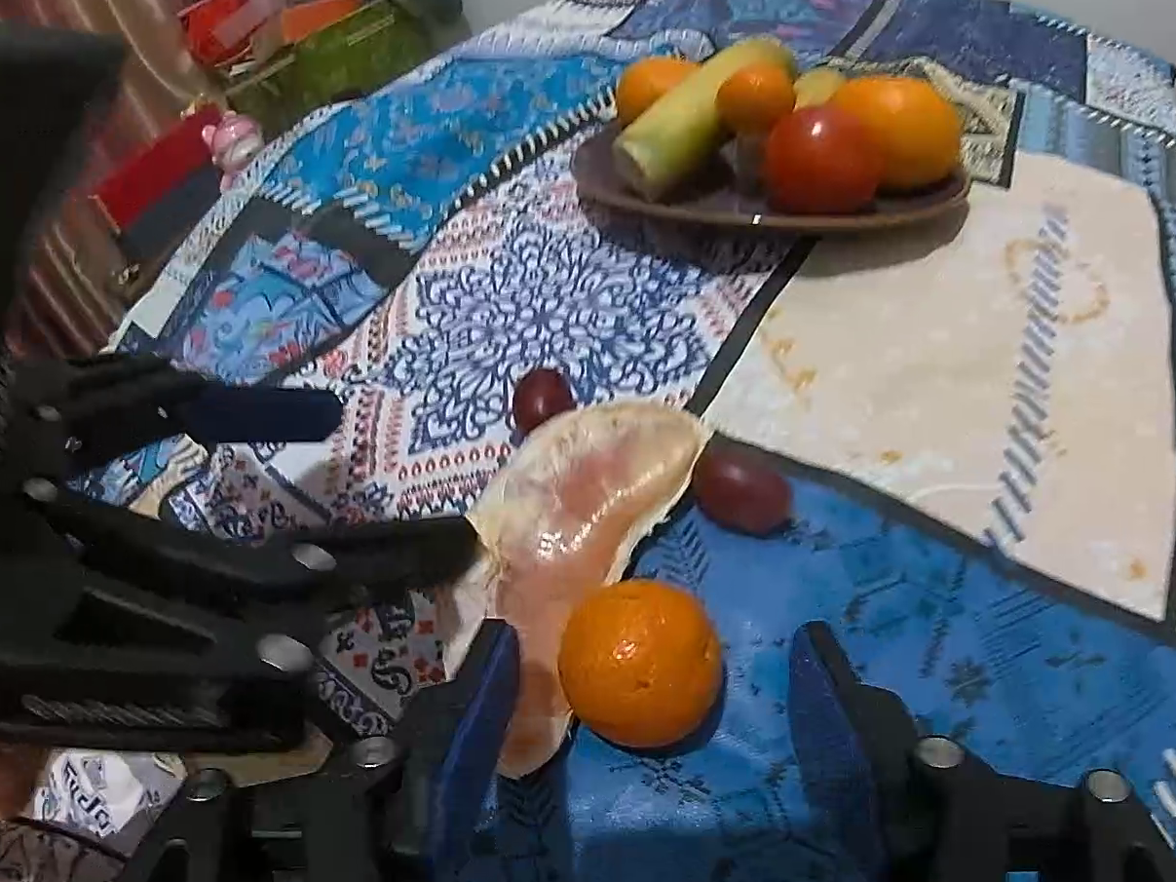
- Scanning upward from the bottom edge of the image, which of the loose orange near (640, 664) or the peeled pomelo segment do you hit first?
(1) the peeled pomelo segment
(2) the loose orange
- 2
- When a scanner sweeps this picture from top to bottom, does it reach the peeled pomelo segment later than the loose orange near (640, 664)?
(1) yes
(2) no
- 2
